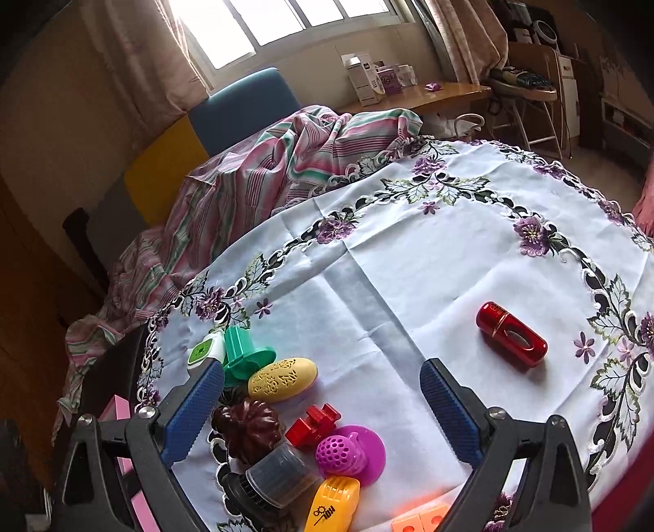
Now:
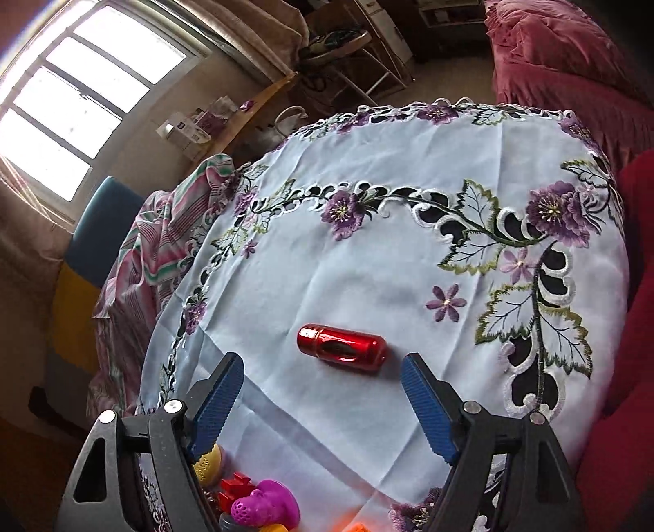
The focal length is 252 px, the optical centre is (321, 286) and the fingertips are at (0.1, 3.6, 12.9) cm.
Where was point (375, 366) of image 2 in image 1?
[533, 365]
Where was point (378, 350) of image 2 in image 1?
[544, 353]
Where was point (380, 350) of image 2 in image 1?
[544, 353]
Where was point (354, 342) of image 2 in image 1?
[532, 337]
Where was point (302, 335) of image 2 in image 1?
[486, 308]
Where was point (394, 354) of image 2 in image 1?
[544, 363]
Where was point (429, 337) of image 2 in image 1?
[568, 364]
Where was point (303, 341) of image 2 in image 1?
[486, 313]
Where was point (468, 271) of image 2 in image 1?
[602, 335]
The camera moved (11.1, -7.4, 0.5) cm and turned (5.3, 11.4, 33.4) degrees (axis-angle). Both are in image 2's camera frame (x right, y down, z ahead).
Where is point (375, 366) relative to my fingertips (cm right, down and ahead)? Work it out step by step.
Same point in image 1: (533, 365)
Lens distortion: too large to triangulate
Depth by eye ≈ 16.1 cm
Right of the camera ≈ 3.6 cm
Down from the camera ≈ 5.4 cm
Offset = (right, down, depth) - fingertips = (3.6, 5.4, 16.1) - (0.1, 3.6, 12.9) = (3.5, 1.8, 3.2) cm
Is that point where the fingertips would close? no
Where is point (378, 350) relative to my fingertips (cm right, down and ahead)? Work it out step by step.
Same point in image 1: (544, 353)
Lens distortion: too large to triangulate
Depth by eye ≈ 16.0 cm
Right of the camera ≈ 3.8 cm
Down from the camera ≈ 4.2 cm
Offset = (right, down, depth) - fingertips = (3.8, 4.2, 16.0) - (0.1, 3.6, 12.9) = (3.7, 0.6, 3.1) cm
Is that point where the fingertips would close? no
